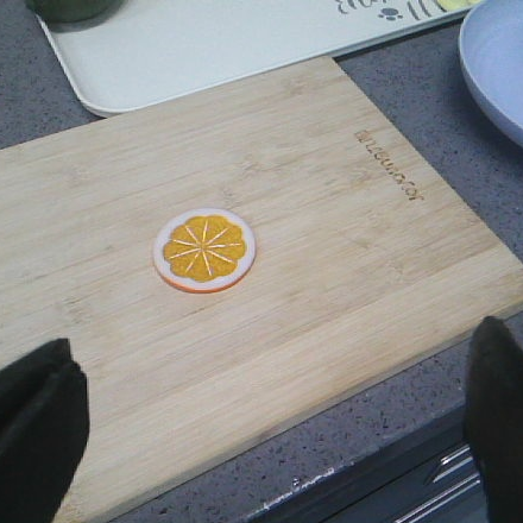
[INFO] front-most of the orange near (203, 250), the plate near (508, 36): orange
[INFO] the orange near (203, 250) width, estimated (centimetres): 5.6
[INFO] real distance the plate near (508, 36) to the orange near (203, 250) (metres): 0.312
